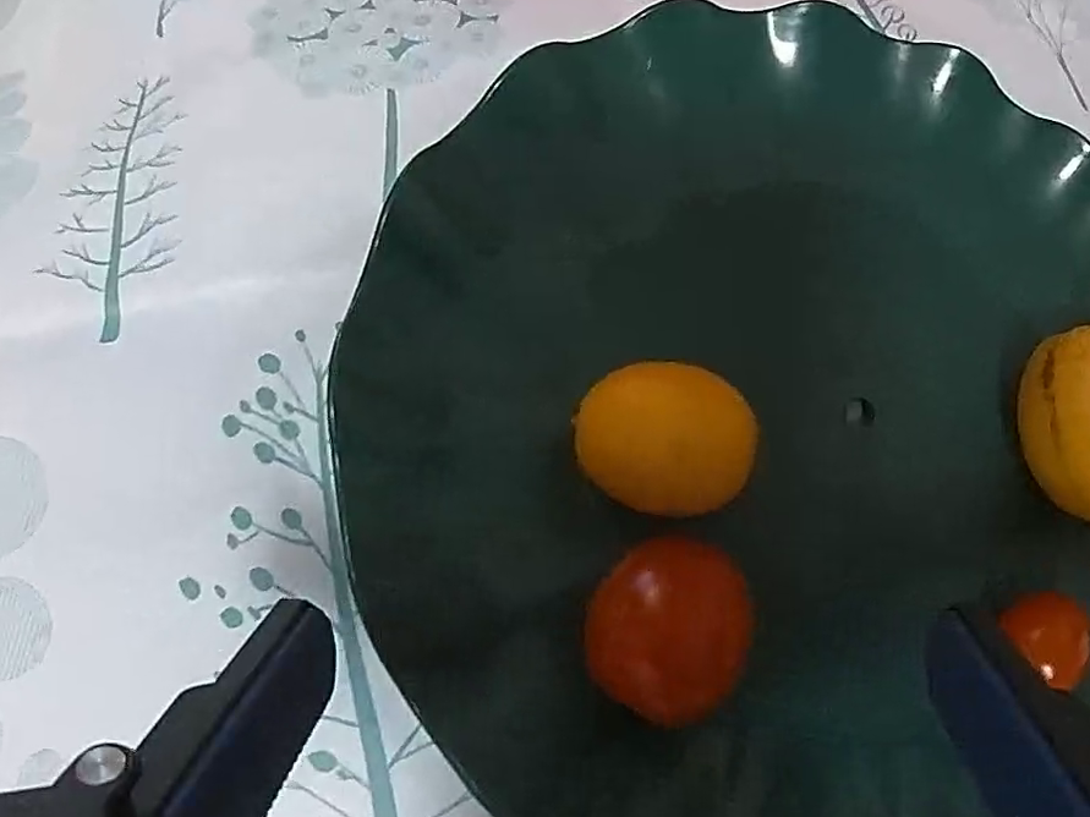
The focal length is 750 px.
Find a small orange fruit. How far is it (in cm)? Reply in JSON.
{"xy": [663, 437], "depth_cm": 14.4}
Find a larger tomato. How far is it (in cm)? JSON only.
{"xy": [671, 619], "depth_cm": 13.3}
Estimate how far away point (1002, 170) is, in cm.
20.2
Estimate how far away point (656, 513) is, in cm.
15.1
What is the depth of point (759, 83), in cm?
19.6
